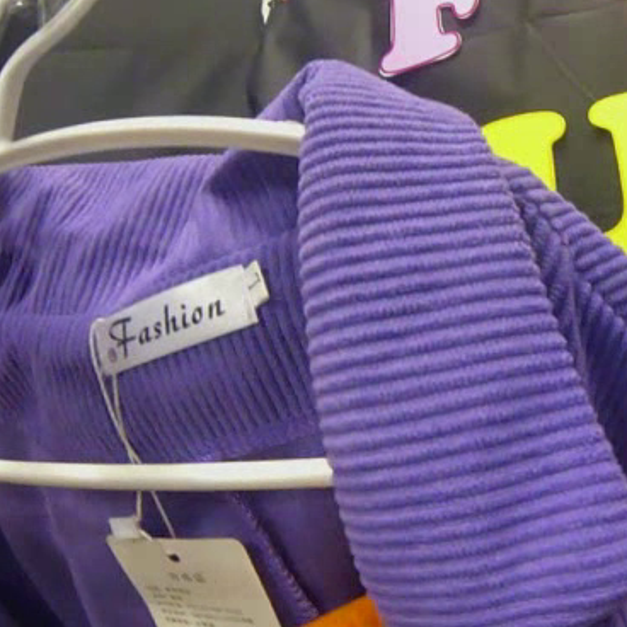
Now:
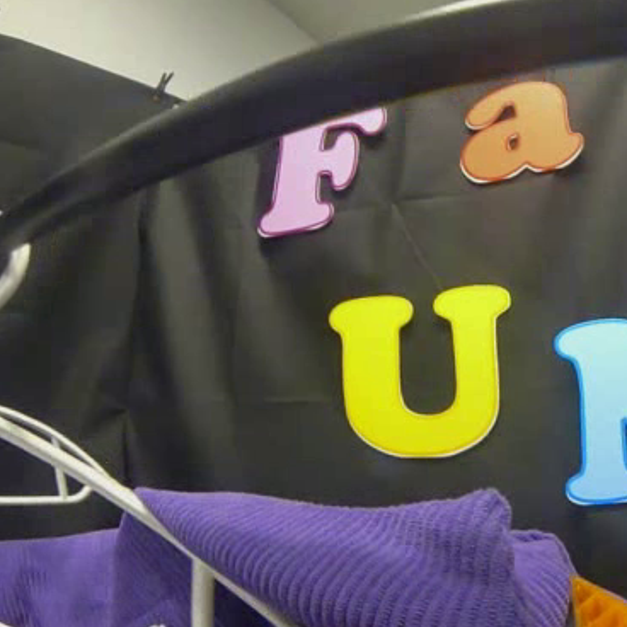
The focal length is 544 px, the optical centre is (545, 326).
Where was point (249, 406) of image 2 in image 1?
hidden
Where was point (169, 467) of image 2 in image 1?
hidden
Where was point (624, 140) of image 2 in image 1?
out of view
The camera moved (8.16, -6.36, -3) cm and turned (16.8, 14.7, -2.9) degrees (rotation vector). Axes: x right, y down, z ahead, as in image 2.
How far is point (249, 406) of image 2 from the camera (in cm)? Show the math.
Match in image 1: hidden, so can't triangulate
Estimated depth ≈ 88.2 cm
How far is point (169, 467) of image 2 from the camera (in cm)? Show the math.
Match in image 1: hidden, so can't triangulate
Estimated depth ≈ 87.1 cm
